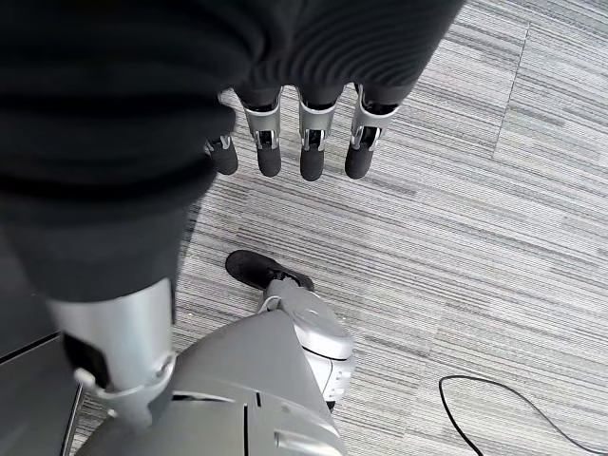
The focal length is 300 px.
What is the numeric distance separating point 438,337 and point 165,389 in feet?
1.998

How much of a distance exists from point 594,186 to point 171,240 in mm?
814

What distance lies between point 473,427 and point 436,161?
0.528m

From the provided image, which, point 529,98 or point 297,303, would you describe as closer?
point 297,303

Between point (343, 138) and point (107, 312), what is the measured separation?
22.00 inches

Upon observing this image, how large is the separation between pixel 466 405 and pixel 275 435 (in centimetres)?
65.6

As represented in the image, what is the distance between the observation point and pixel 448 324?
58.3 centimetres

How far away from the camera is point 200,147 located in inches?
2.49

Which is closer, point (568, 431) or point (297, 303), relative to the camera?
point (297, 303)

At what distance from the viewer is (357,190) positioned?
0.564m

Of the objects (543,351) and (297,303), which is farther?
(543,351)

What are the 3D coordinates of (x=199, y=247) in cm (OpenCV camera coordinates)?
(-17.0, 0.8, 56.1)

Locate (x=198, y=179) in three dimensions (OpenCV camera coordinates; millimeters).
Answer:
(-20, -14, 64)

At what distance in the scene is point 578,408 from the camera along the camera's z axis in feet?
1.938

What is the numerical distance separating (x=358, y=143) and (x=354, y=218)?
0.420 m

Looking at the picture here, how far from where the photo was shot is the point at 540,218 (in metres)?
0.578

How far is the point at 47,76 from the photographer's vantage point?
42mm

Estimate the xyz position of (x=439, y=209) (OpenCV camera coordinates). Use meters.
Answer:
(0.288, -0.064, 0.571)

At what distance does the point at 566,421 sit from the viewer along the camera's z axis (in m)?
0.591

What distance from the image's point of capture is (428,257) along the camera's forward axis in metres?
0.577

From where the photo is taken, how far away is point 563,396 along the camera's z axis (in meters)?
0.590
